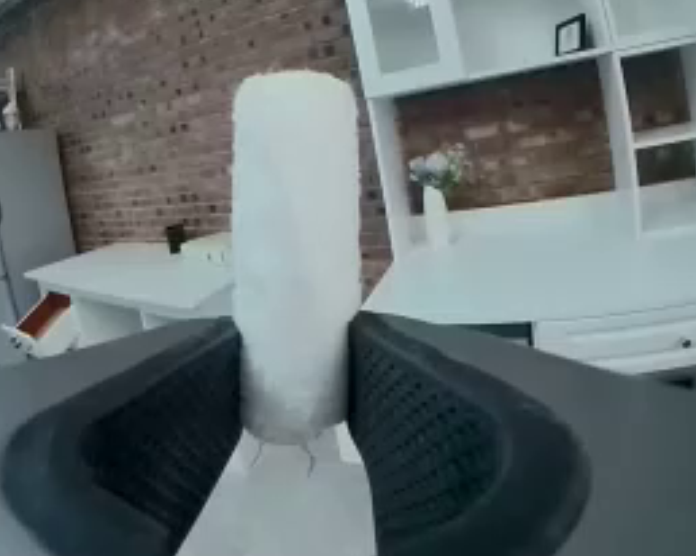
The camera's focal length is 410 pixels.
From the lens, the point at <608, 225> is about 117.6 cm away.
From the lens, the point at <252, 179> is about 10.0 cm away.
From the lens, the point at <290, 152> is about 9.7 cm away.
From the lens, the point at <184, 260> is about 172.3 cm away.
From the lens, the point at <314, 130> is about 9.7 cm away.
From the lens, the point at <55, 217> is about 215.5 cm away.
